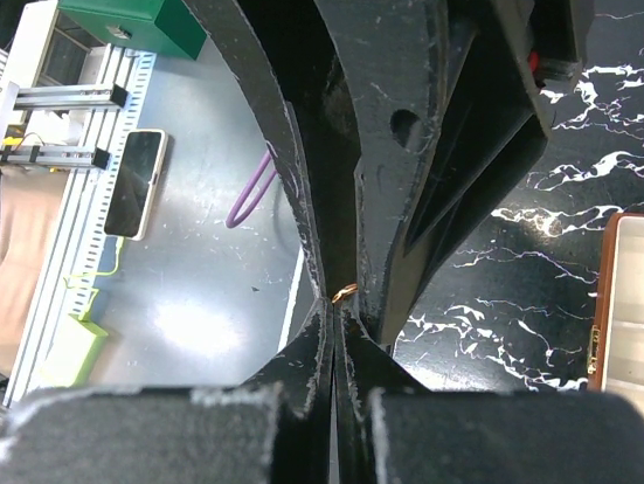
Point x=173, y=102 or point x=195, y=460: which one is farther away from the camera?
Point x=173, y=102.
I'd like to know how much farther point x=60, y=153 is than point x=244, y=14 from where the camera is.
665 millimeters.
Give the 3D distance separating point x=173, y=102 and point x=221, y=339.
371 millimeters.
How far is point x=221, y=339 beyond point x=438, y=40 as seen from the camera?
507 millimeters.
Depth to point x=456, y=255, please.
477 millimeters.
